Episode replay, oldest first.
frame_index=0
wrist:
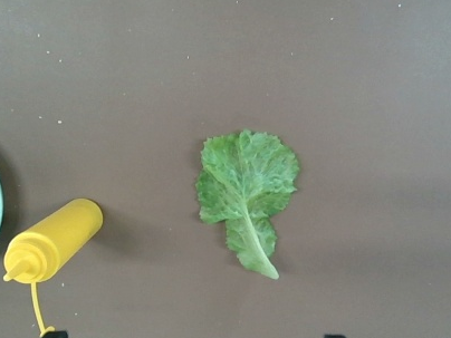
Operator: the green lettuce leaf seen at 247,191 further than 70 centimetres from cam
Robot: No
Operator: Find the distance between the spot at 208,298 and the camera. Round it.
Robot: 53 centimetres
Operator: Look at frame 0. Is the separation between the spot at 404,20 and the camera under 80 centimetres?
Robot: Yes
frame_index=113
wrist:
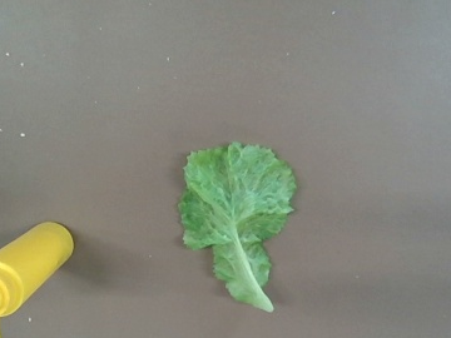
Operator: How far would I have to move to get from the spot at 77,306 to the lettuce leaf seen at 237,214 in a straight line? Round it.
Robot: 21 centimetres
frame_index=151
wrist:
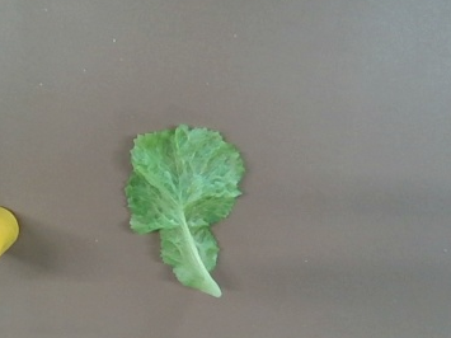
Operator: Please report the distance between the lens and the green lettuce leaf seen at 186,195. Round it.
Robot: 48 centimetres
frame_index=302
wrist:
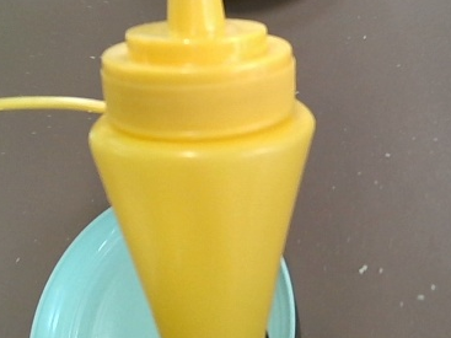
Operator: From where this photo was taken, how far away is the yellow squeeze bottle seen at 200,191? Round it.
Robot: 8 centimetres
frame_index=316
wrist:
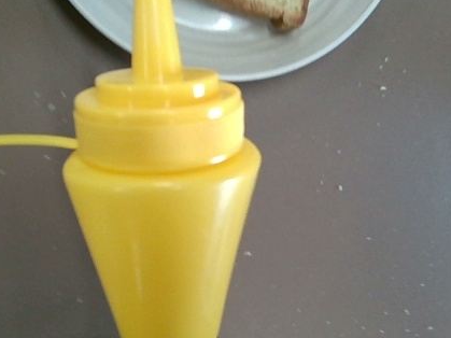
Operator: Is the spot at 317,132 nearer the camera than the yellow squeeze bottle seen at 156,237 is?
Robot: No
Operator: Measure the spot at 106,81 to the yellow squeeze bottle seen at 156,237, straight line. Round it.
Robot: 3 centimetres
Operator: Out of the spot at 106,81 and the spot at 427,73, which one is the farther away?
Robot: The spot at 427,73
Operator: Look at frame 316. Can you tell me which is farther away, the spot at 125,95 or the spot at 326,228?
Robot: The spot at 326,228
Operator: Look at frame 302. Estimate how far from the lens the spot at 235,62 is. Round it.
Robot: 8 centimetres
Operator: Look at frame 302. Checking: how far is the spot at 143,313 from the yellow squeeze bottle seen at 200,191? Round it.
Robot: 29 centimetres
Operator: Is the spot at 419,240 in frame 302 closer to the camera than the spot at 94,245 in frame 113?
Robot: Yes
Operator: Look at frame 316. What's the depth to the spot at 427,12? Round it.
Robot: 26 centimetres
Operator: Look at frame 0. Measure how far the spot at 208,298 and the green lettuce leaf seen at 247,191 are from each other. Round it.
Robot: 15 centimetres
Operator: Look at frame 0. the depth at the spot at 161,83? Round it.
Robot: 49 centimetres
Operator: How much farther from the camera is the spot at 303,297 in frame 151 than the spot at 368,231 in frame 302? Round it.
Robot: 22 centimetres
